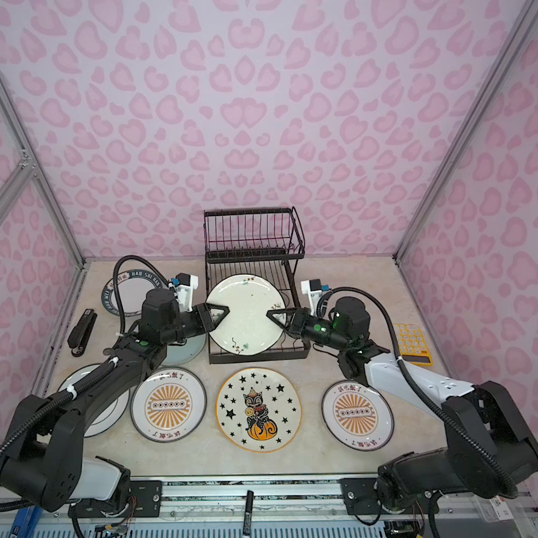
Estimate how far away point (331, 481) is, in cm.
78.2
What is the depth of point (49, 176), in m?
1.010
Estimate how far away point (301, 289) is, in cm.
79.2
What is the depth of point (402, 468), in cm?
62.3
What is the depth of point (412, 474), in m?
0.602
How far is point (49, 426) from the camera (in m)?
0.469
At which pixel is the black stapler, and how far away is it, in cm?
(78, 340), 96.9 cm
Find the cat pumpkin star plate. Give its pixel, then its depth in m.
(259, 410), 0.872 m
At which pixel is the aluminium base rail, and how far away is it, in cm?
(315, 506), 73.9 cm
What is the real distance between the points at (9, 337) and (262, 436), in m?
0.711
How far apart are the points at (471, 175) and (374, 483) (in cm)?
83.7
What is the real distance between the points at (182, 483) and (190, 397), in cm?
19.9
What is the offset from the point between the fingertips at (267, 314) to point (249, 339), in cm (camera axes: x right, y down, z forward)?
-4.6, 5.7, -2.5
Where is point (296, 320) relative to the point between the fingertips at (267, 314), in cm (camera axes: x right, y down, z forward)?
5.7, 1.1, -5.3
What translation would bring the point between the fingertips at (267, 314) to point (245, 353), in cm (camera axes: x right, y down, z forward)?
-5.7, 8.9, -4.1
